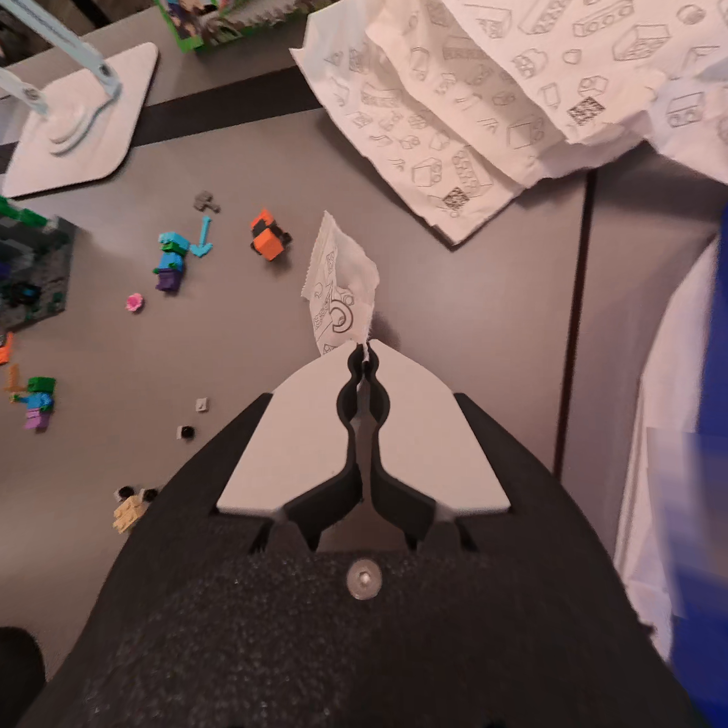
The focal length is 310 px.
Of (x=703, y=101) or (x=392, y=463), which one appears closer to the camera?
(x=392, y=463)

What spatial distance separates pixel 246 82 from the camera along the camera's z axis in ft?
0.88

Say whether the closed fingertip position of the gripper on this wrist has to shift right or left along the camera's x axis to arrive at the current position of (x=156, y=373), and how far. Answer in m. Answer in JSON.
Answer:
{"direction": "left", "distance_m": 0.157}

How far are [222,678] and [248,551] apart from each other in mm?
18

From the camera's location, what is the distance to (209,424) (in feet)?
0.68

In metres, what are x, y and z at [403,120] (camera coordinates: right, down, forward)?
(0.025, -0.154, 0.193)

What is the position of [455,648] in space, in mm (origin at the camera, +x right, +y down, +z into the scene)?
(13, 39, 42)

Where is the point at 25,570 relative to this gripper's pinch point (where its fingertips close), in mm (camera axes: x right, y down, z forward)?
(-260, 168, 91)

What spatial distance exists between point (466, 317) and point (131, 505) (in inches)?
9.69

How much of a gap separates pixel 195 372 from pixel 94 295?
0.15 meters

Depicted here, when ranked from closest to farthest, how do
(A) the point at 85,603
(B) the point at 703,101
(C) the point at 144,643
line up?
1. (C) the point at 144,643
2. (B) the point at 703,101
3. (A) the point at 85,603

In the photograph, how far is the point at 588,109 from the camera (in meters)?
0.14

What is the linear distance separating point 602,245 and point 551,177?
4.3cm

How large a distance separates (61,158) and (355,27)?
368 millimetres

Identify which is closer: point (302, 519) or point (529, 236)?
point (302, 519)

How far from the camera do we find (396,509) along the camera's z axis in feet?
0.24

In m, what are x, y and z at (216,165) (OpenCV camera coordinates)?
(-0.125, -0.168, 0.258)

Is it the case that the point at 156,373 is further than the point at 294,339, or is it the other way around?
the point at 156,373

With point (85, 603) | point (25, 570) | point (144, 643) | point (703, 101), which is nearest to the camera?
point (144, 643)

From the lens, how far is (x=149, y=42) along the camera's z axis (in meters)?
0.33

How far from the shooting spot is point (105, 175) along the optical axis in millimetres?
307

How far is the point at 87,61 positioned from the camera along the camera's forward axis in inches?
11.77

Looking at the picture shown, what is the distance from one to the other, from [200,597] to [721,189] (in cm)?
24.5

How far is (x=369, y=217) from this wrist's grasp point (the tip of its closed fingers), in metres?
0.10

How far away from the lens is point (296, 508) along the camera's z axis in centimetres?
6.4

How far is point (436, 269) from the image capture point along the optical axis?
175mm

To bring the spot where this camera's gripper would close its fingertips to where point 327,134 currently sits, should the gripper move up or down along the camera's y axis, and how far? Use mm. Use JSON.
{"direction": "up", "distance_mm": 159}
